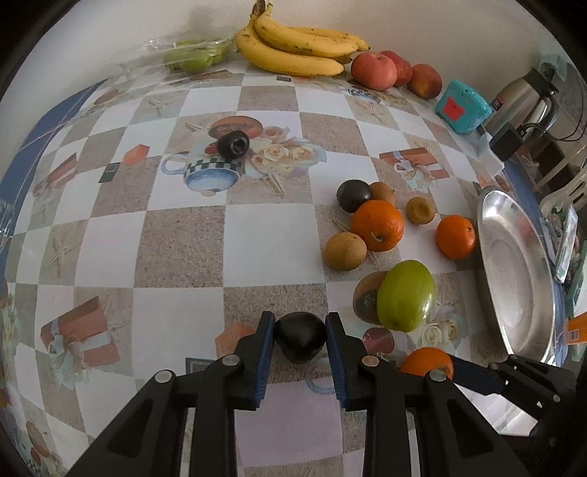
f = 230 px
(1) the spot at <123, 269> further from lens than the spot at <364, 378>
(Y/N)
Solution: Y
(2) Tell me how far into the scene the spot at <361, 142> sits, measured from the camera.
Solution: 209mm
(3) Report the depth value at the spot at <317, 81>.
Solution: 245mm
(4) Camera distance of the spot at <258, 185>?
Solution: 169mm
